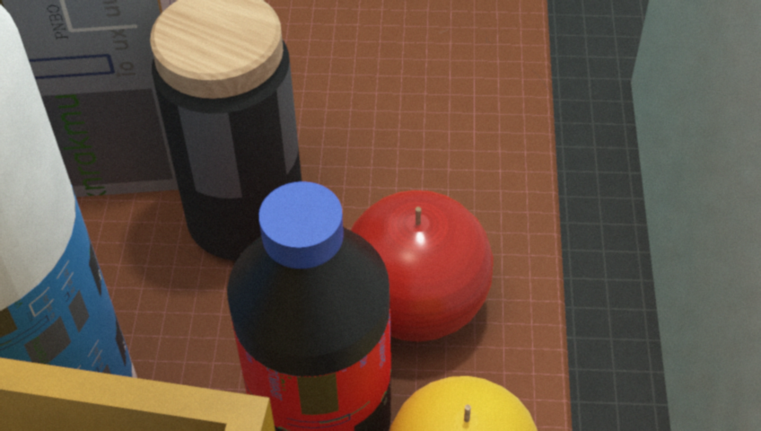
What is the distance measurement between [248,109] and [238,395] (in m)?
0.228

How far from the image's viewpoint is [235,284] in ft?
1.506

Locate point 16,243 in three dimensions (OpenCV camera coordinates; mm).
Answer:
(-119, 9, 387)

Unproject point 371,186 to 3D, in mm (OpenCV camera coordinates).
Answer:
(-5, -16, 633)

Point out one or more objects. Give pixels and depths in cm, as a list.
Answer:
- jar [225,115]: 51.2 cm

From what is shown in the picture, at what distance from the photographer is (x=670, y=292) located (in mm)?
1261

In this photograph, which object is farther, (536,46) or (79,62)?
(536,46)

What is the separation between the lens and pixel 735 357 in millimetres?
993

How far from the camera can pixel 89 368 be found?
0.462 m

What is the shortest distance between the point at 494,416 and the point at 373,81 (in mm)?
259

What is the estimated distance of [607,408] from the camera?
125.8cm

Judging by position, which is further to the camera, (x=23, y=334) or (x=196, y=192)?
(x=196, y=192)

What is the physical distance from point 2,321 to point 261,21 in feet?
0.596

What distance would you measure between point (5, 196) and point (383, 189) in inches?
11.24

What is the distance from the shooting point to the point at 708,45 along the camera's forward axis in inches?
44.18

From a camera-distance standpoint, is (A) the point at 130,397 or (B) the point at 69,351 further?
(B) the point at 69,351

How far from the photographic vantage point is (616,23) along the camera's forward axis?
1617 mm

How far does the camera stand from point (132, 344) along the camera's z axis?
0.574 m
